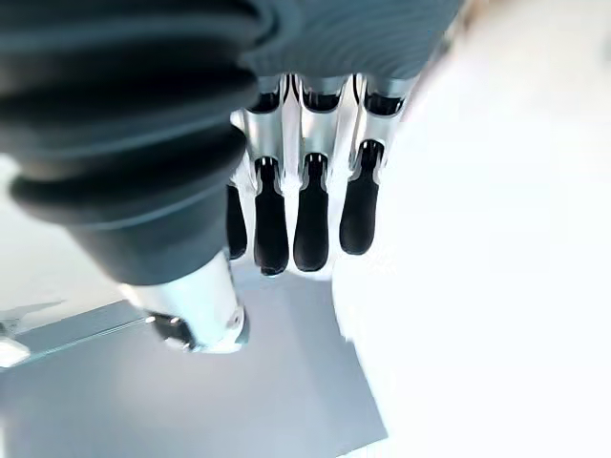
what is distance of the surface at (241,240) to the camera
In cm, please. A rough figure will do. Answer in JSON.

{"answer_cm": 14}

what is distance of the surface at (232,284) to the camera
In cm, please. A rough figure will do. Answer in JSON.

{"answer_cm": 10}

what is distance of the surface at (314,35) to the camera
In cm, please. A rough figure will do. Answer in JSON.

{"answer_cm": 6}

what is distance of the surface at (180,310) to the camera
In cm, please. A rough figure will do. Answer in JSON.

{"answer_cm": 8}

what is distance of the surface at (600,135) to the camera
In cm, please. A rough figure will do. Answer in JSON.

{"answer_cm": 22}

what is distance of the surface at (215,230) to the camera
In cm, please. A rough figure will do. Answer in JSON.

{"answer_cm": 7}

